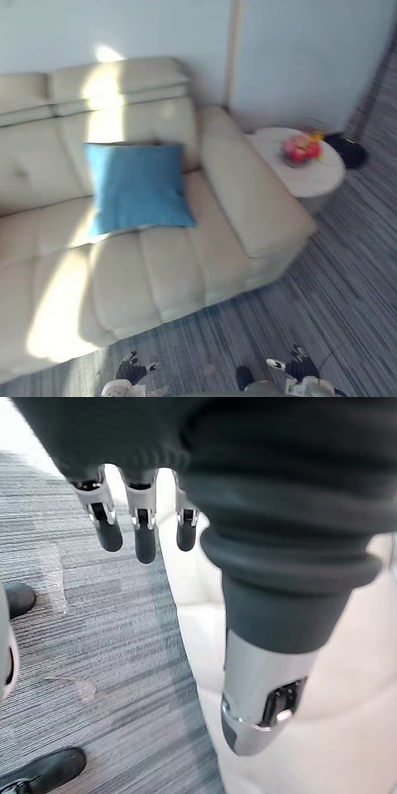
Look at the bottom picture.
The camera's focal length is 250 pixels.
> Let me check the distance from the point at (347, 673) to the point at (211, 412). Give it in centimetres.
38.1 centimetres.
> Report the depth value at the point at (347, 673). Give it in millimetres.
344 millimetres.
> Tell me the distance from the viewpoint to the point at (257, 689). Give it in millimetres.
75 millimetres.
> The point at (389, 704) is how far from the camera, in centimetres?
37.6 centimetres.
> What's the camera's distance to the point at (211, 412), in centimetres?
5.0 centimetres.
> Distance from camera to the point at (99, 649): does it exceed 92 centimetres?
No.
